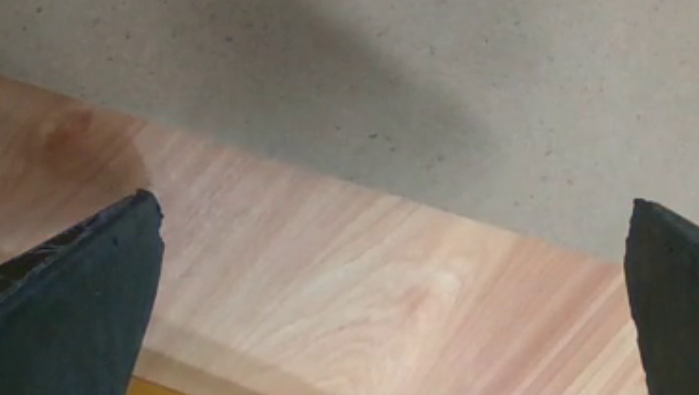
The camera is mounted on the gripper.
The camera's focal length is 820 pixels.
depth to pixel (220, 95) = 5.9 inches
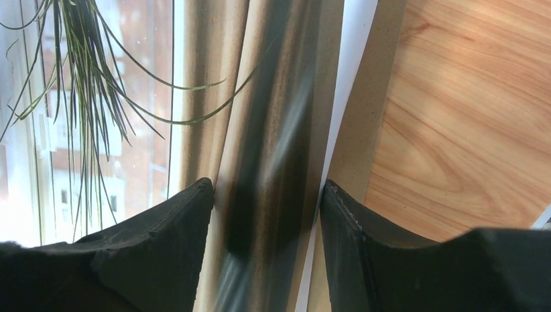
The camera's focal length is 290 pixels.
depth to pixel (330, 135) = 5.6 inches
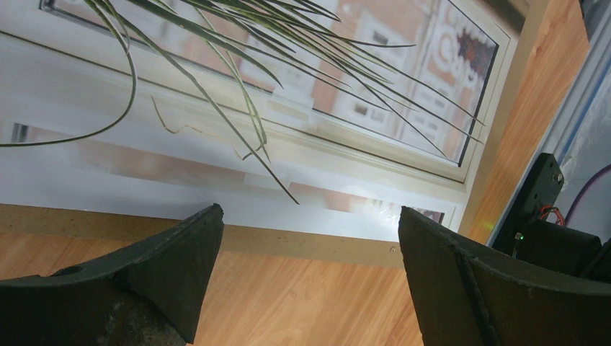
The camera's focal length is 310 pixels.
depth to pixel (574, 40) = 12.5 inches
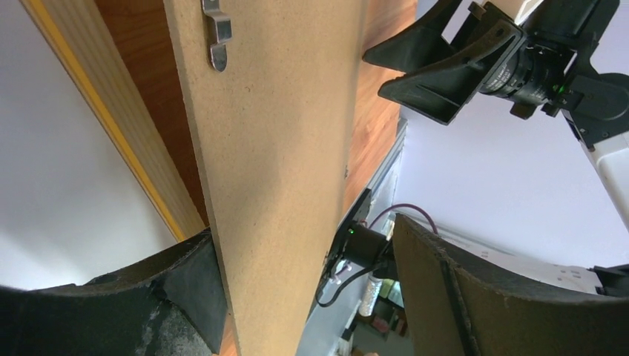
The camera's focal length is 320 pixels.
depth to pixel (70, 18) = 4.1 inches
